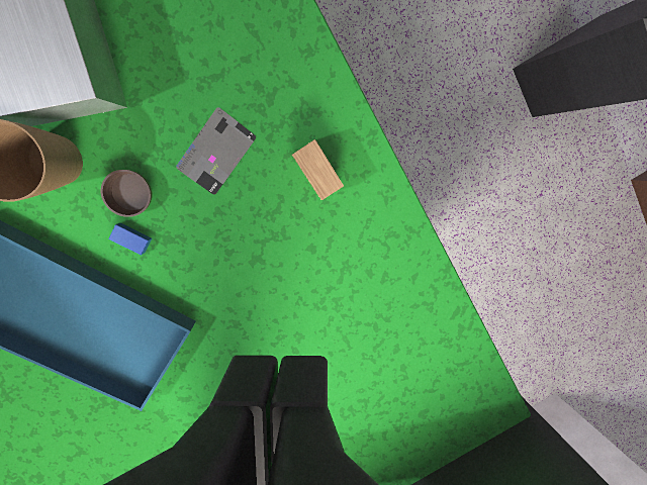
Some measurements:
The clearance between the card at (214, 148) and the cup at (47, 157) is 10.1 cm.
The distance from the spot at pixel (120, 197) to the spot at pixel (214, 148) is 12.3 cm.
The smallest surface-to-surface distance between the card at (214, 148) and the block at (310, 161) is 4.5 cm.
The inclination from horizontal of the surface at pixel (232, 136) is 0 deg.
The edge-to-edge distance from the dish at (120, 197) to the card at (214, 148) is 3.5 cm.
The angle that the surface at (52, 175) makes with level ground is 86 deg.
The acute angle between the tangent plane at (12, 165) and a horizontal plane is 83 deg.
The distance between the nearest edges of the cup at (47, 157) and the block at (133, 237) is 6.3 cm.
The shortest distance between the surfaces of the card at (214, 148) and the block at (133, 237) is 8.7 cm.
